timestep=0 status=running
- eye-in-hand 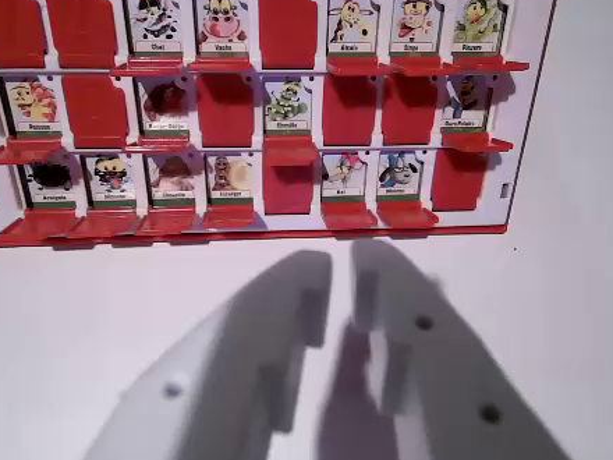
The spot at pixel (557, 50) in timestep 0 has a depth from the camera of 349 mm.
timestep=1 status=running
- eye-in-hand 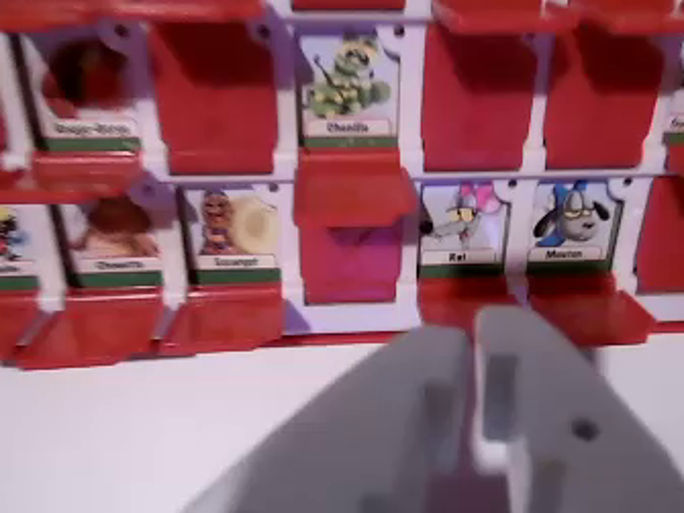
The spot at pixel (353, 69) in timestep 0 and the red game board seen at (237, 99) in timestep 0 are 59 mm apart.
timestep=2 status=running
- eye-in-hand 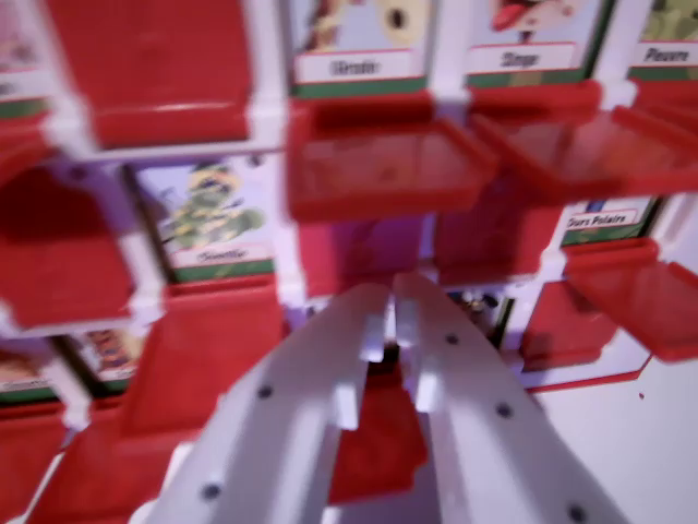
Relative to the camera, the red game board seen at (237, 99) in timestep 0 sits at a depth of 237 mm.
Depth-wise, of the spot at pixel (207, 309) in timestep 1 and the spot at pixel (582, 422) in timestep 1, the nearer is the spot at pixel (582, 422) in timestep 1.
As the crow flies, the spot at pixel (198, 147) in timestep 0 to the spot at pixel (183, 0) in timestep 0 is 69 mm.
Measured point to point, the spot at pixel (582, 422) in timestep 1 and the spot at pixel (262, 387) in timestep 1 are 131 mm apart.
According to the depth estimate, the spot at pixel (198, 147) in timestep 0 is 244 mm from the camera.
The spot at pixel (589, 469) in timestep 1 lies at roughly 83 mm from the camera.
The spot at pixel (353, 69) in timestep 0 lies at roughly 226 mm from the camera.
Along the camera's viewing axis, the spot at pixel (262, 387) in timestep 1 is 209 mm out.
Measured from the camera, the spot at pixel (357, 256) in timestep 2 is 85 mm away.
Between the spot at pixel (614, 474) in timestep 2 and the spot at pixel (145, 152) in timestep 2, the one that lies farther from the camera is the spot at pixel (614, 474) in timestep 2.
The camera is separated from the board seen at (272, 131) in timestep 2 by 65 mm.
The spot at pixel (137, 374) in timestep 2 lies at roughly 71 mm from the camera.
